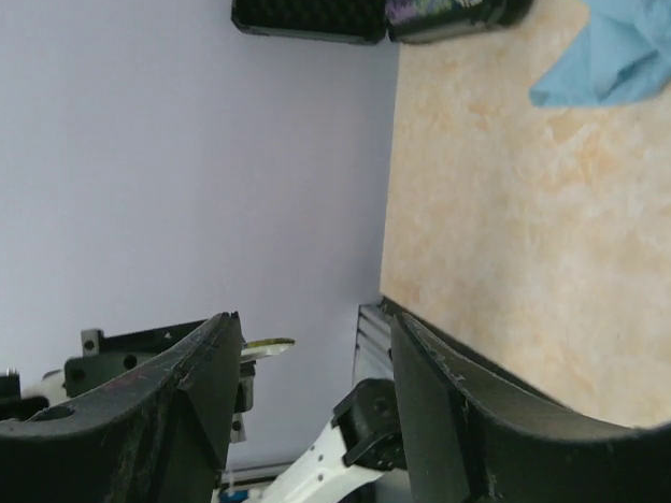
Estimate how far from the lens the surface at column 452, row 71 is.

Roughly 56.8 centimetres from the viewpoint.

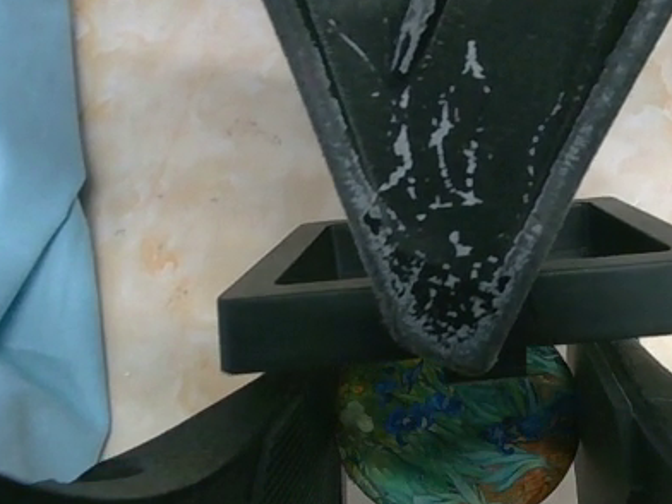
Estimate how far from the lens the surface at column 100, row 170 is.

Roughly 25.2 centimetres from the viewpoint.

